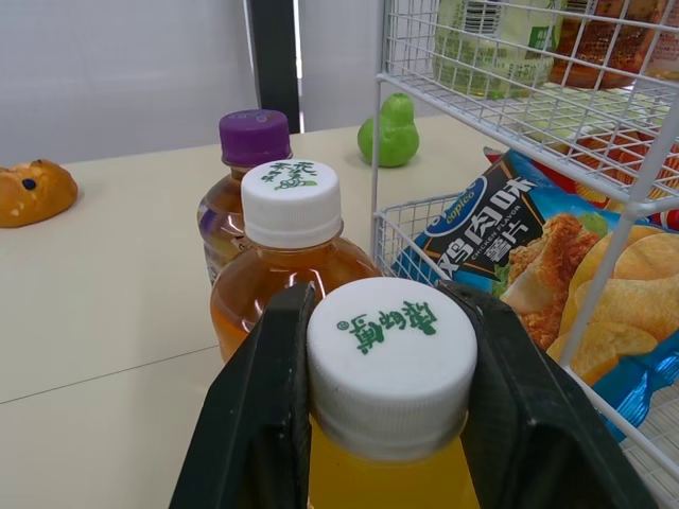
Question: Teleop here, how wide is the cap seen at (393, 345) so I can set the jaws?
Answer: 2.8 centimeters.

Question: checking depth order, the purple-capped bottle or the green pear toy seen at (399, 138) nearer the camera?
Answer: The purple-capped bottle.

